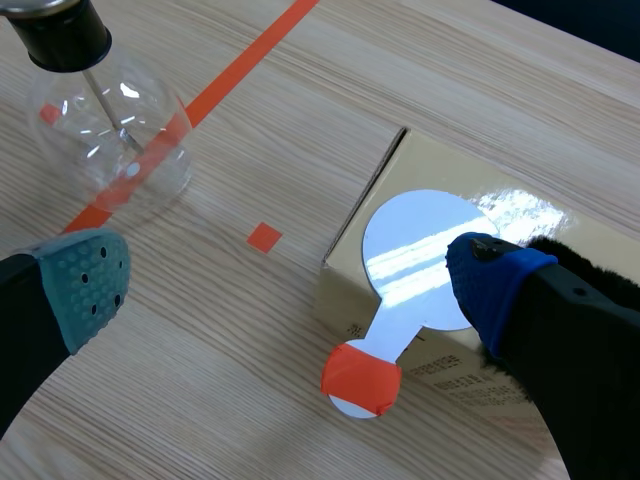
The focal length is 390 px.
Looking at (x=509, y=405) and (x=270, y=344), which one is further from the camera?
(x=270, y=344)

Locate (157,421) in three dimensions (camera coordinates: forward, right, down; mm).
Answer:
(239, -104, 114)

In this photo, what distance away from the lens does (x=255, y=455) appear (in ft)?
0.771

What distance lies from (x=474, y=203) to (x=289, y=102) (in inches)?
8.51

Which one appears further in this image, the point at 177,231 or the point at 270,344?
the point at 177,231

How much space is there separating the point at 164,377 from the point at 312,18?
365 millimetres

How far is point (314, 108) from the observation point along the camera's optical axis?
35.2cm

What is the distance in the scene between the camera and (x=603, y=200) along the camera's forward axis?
33.2 cm

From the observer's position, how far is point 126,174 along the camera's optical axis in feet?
0.809

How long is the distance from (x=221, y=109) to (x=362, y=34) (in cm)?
17.0

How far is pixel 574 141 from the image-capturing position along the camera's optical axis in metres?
0.358

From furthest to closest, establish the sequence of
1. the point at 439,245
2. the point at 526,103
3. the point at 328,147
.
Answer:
the point at 526,103 > the point at 328,147 > the point at 439,245

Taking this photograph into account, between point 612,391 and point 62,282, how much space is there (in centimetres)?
10.8

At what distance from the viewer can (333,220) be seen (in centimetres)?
30.6

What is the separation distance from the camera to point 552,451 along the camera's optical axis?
0.230 m

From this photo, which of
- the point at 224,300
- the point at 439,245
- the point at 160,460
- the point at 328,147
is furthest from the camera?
the point at 328,147

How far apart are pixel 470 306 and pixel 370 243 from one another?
0.085m

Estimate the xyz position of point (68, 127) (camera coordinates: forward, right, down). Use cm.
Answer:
(22.1, -14.7, -6.3)

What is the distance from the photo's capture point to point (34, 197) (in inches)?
11.64

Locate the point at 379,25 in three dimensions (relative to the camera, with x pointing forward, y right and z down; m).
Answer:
(0.408, 0.056, -0.223)

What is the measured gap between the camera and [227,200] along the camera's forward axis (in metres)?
0.307

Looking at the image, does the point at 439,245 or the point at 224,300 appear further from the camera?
the point at 224,300
